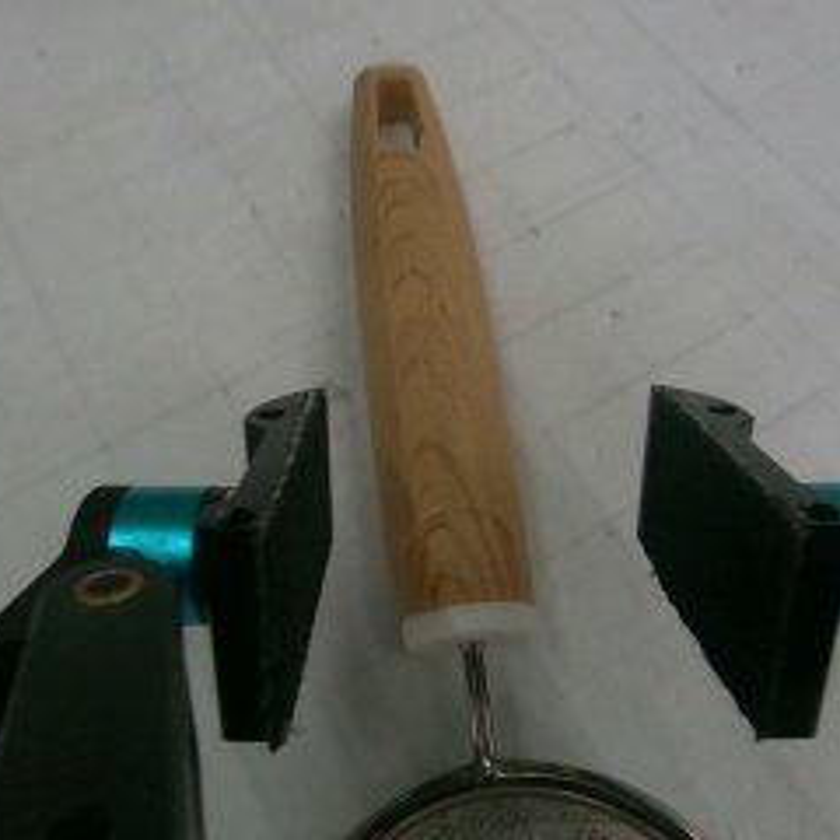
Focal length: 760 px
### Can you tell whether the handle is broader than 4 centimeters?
no

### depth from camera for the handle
It's roughly 11.7 centimeters from the lens.

